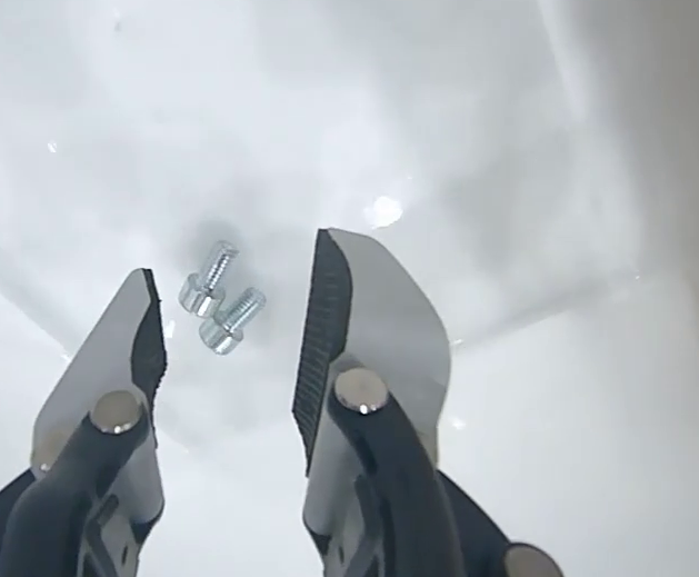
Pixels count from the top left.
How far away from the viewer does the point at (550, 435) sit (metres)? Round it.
Roughly 0.24 metres.
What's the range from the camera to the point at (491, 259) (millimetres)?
The camera is 181 millimetres from the point at (491, 259).
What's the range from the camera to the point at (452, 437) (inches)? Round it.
That's 9 inches.
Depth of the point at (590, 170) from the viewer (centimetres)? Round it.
It's 16 centimetres away.
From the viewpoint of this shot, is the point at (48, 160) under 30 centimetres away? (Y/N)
Y
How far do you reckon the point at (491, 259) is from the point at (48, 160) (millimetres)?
Approximately 140 millimetres.
